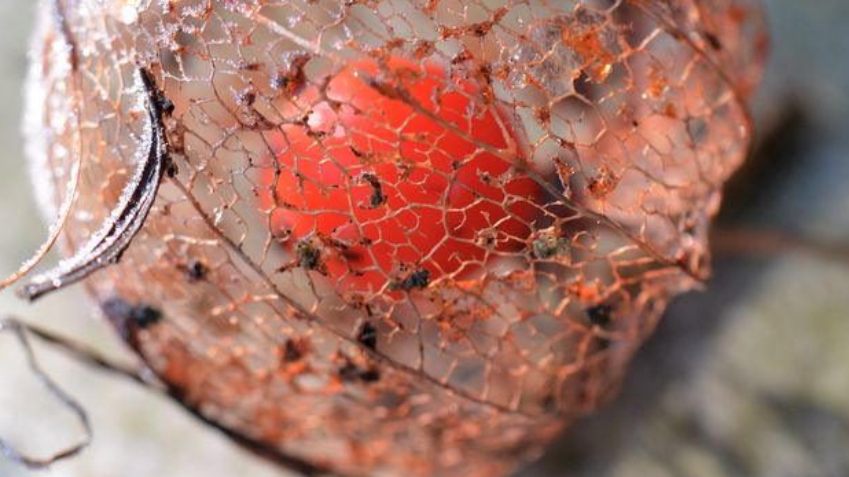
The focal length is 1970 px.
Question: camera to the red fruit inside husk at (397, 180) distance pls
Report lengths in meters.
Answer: That's 0.10 m.

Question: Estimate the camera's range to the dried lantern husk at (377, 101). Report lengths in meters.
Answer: Looks like 0.10 m.

